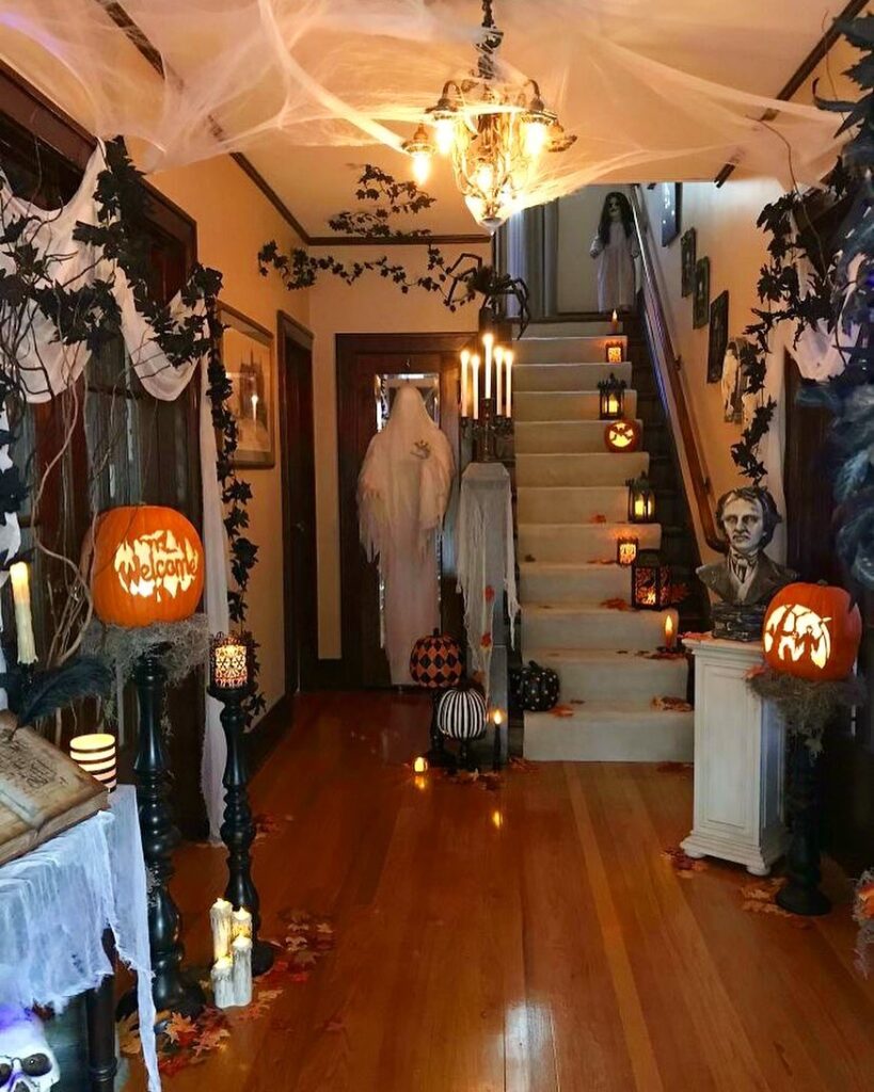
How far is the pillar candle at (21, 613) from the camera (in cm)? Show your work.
Edge pixels: (18, 562), (28, 666)
True size ≈ 22.2 cm
Size in the image = √((28 - 18)² + (666 - 562)²) = 104 px
Focal length ≈ 910 px
Distance from the camera = focal length × true size / size in the image = 910 × 22.2 / 104 = 194.2 cm
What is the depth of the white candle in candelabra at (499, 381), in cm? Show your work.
Edge pixels: (498, 346), (500, 416)
True size ≈ 32.8 cm
Size in the image = √((500 - 498)² + (416 - 346)²) = 70 px
Distance from the camera = focal length × true size / size in the image = 910 × 32.8 / 70 = 426.4 cm
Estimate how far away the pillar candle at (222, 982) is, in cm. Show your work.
Edge pixels: (221, 957), (223, 1010)
True size ≈ 14.1 cm
Size in the image = √((223 - 221)² + (1010 - 957)²) = 53 px
Distance from the camera = focal length × true size / size in the image = 910 × 14.1 / 53 = 242.1 cm
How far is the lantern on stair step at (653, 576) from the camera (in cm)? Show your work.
Edge pixels: (650, 549), (650, 610)
True size ≈ 33.6 cm
Size in the image = 610 - 549 = 61 px
Distance from the camera = focal length × true size / size in the image = 910 × 33.6 / 61 = 501.2 cm
